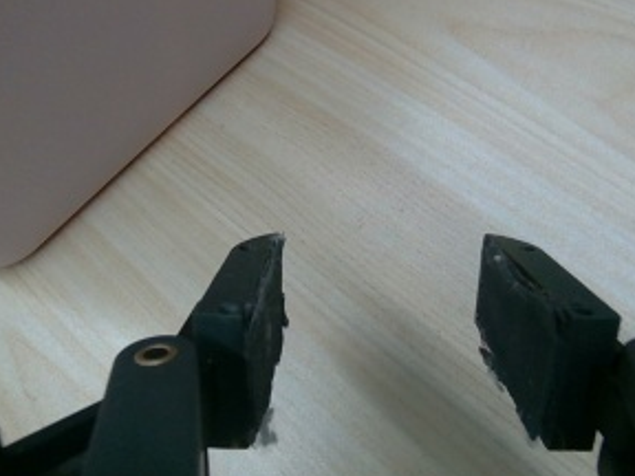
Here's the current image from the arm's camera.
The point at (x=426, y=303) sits thirteen centimetres from the camera.
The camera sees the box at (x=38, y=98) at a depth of fourteen centimetres.
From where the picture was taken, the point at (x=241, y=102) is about seventeen centimetres away.
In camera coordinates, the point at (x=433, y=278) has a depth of fourteen centimetres.
